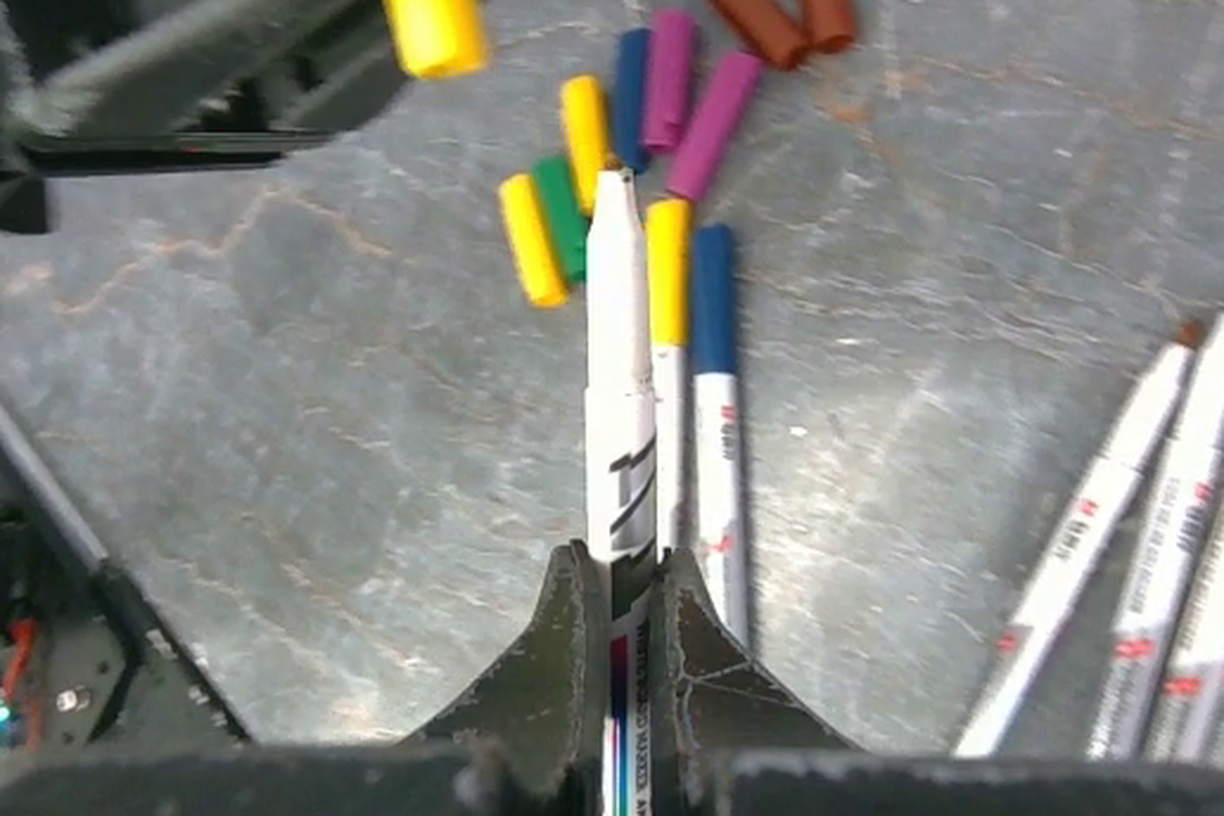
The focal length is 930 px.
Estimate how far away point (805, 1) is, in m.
0.247
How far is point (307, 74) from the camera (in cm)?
13.9
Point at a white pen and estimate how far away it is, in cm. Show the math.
Location: (1196, 444)
Edge pixels: (1142, 528), (1199, 544)
Apparent span = √((1199 − 1142)² + (544 − 528)²) = 59 px
True span ≈ 1.2 cm
Depth = focal length × true span / apparent span = 930 × 1.2 / 59 = 18.9 cm
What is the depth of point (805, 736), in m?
0.078
